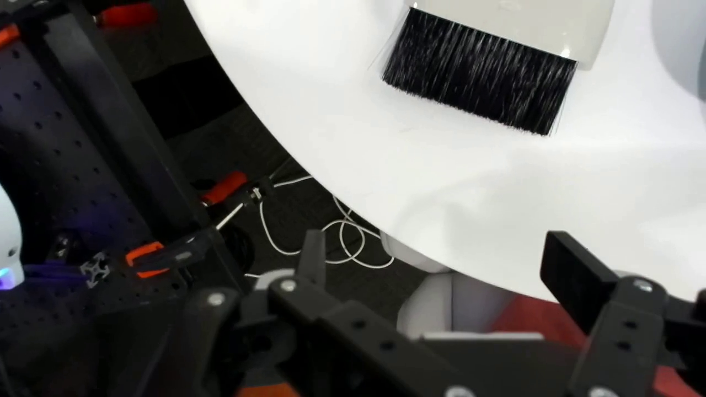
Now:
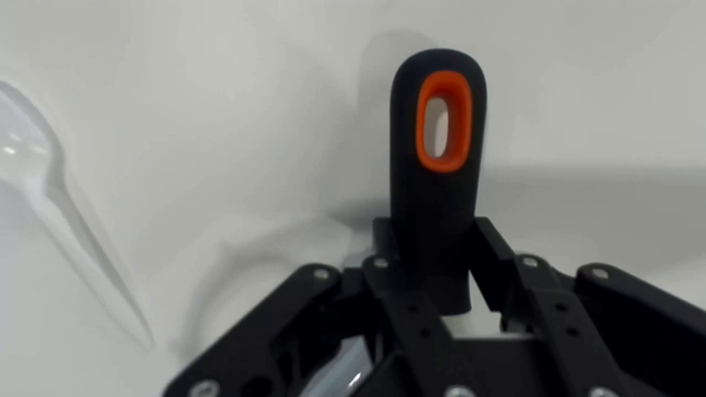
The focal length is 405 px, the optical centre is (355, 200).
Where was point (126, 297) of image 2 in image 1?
out of view
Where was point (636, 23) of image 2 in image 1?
out of view
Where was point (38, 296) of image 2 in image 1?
out of view
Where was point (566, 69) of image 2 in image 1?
out of view
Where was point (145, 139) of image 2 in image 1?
out of view
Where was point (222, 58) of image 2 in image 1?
out of view
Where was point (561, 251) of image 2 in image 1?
out of view
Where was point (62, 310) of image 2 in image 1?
out of view
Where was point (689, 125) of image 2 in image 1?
out of view
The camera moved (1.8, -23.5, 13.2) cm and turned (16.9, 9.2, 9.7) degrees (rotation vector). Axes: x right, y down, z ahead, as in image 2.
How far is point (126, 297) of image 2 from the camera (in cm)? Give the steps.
Same point in image 1: out of view, so can't triangulate
Depth ≈ 20.2 cm
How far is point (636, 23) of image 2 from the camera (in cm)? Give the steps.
Same point in image 1: out of view, so can't triangulate
Depth ≈ 18.3 cm
